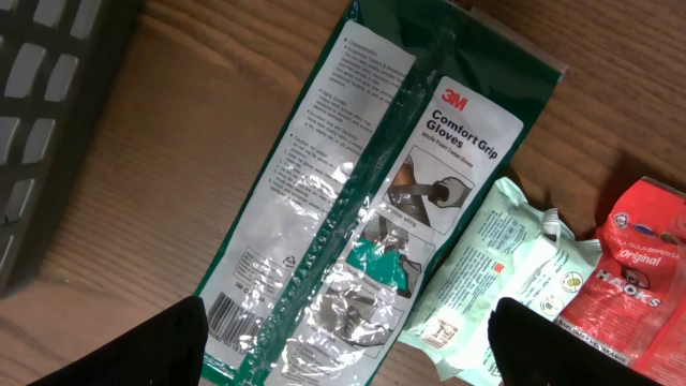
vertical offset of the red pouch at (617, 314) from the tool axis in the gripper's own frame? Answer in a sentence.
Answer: The gripper's vertical error to the red pouch at (617, 314), expressed in its own frame, is 3.3 inches down.
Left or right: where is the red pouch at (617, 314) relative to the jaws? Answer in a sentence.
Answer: For alignment with the red pouch at (617, 314), the direction of travel is right.
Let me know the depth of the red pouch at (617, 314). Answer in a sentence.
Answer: The red pouch at (617, 314) lies at roughly 8.1 inches from the camera.
